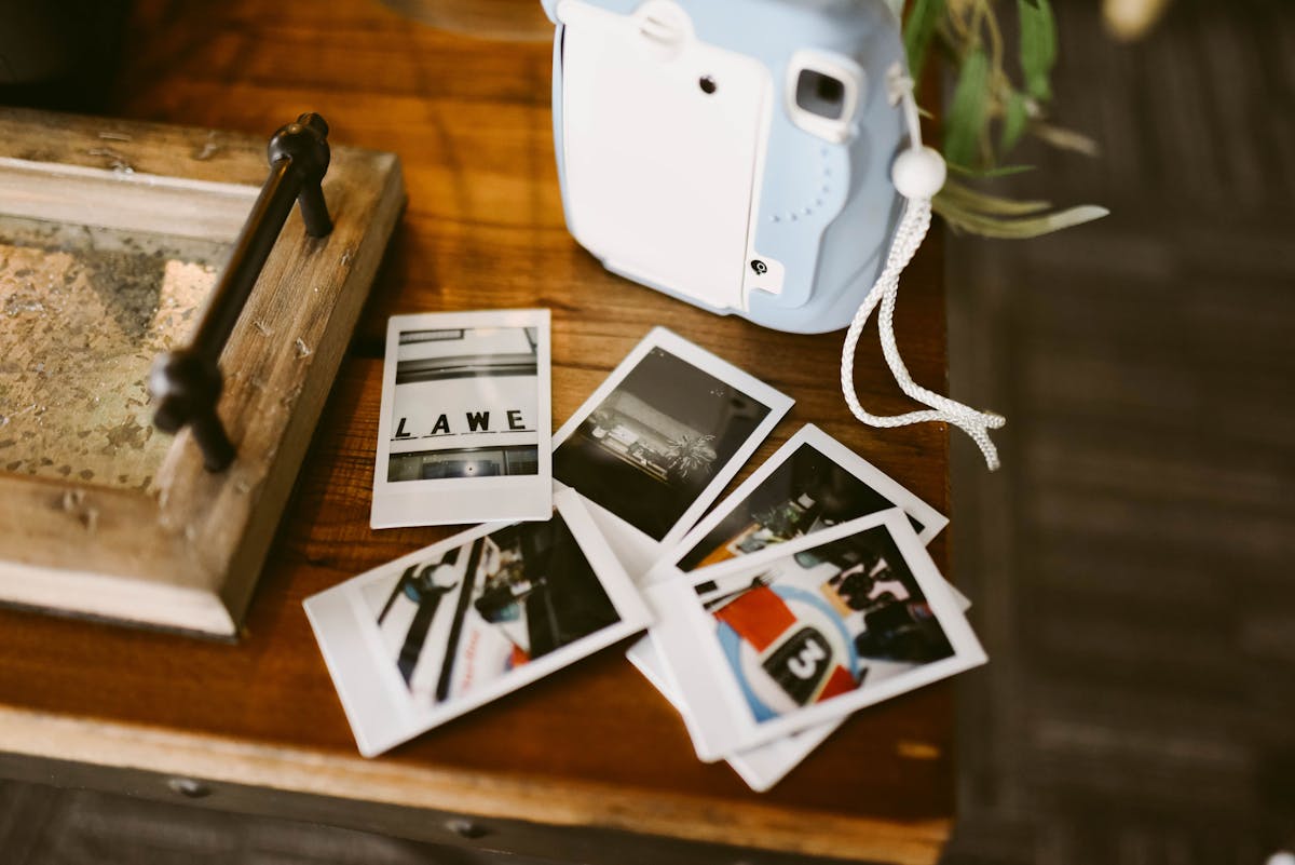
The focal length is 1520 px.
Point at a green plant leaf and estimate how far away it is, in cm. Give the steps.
Pixel: (1014, 225)
Edge pixels: (935, 212), (1108, 213)
Apparent size = √((1108 - 935)² + (213 - 212)²) = 173 px
Real size ≈ 5.8 cm
Distance from the camera = focal length × real size / apparent size = 1520 × 5.8 / 173 = 51.0 cm
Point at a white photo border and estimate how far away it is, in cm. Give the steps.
Pixel: (381, 676)
Edge pixels: (335, 678), (627, 576)
Apparent size = √((627 - 335)² + (678 - 576)²) = 309 px
Real size ≈ 8.6 cm
Distance from the camera = focal length × real size / apparent size = 1520 × 8.6 / 309 = 42.3 cm
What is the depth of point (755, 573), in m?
0.44
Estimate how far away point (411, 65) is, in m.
0.57
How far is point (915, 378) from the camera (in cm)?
48.6
